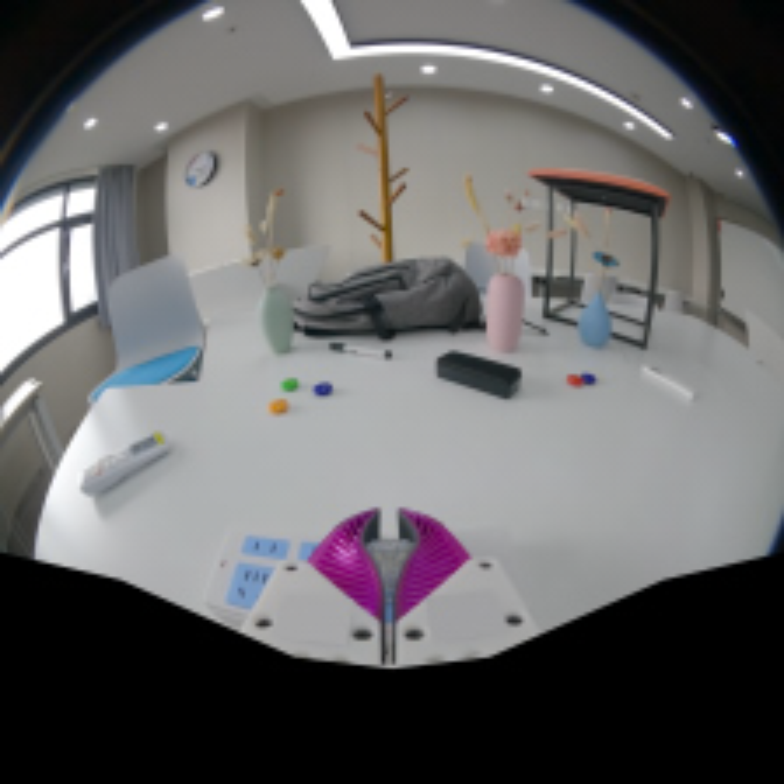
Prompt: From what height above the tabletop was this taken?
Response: The camera is at 21.8cm.

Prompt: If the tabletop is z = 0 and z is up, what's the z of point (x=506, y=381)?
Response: Its height is 3.0cm.

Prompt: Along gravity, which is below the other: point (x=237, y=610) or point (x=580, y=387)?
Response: It's point (x=580, y=387).

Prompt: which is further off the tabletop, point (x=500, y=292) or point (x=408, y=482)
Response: It's point (x=500, y=292).

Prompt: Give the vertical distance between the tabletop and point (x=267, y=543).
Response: Its height is 3.3cm.

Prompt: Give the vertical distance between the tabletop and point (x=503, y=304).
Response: Its height is 9.9cm.

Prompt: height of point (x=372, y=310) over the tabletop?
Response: Its height is 6.9cm.

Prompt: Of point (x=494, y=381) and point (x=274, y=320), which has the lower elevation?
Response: Point (x=494, y=381) is lower.

